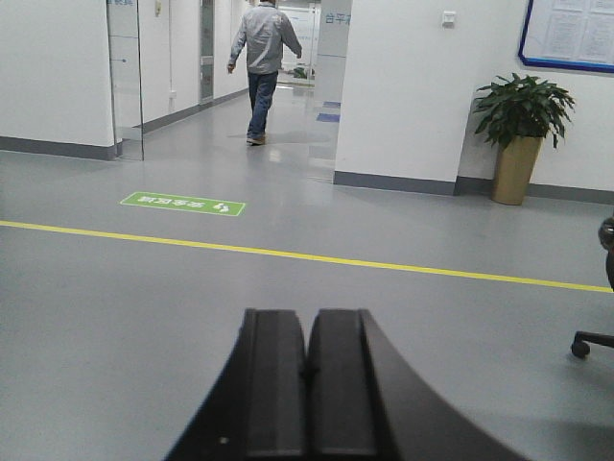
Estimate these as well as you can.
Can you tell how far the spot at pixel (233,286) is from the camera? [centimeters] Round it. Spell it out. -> one hundred ninety-eight centimetres
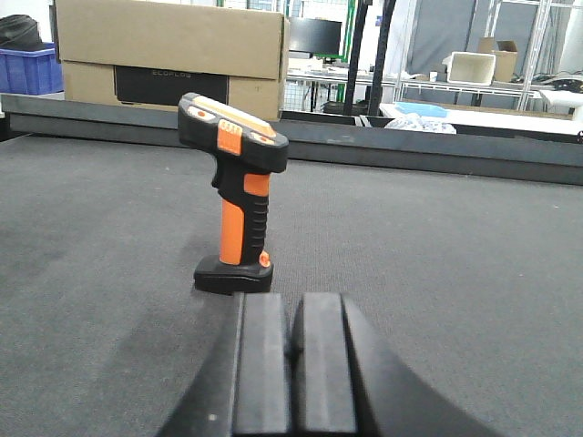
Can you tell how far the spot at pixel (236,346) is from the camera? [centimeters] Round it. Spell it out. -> nine centimetres
